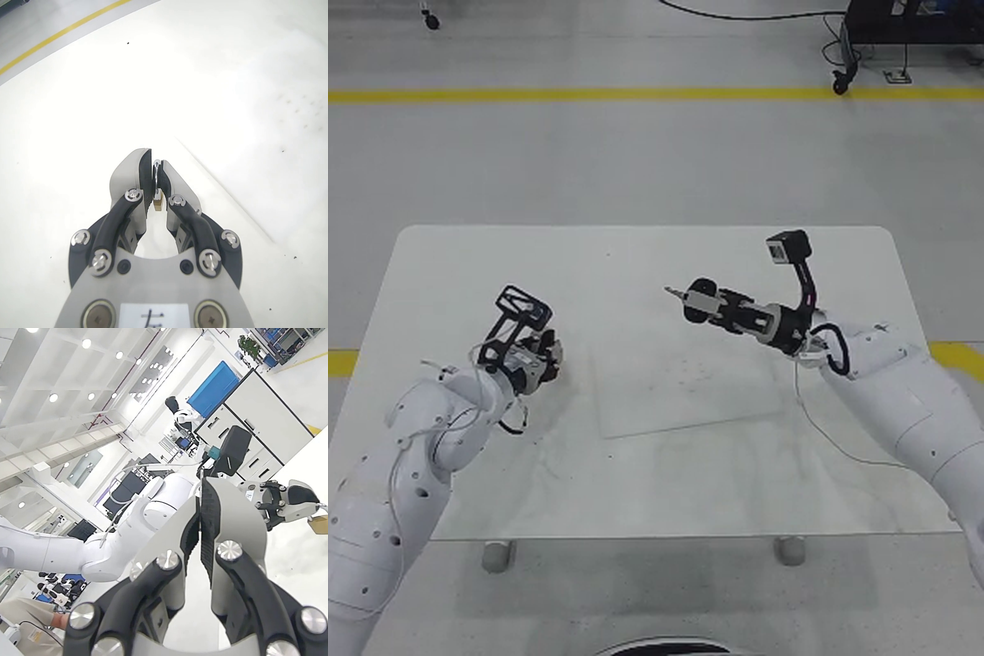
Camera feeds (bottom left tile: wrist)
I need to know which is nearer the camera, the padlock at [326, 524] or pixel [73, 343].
That would be the padlock at [326, 524].
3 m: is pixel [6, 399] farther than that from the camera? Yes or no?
yes
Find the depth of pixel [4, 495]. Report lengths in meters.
It's roughly 5.385 m from the lens.
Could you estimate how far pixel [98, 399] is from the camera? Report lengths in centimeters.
660.0 cm from the camera.
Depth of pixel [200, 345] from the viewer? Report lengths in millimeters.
The camera is 5945 mm from pixel [200, 345].
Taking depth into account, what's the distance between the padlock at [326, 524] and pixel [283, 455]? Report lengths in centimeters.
Somewhere around 197.4 cm.
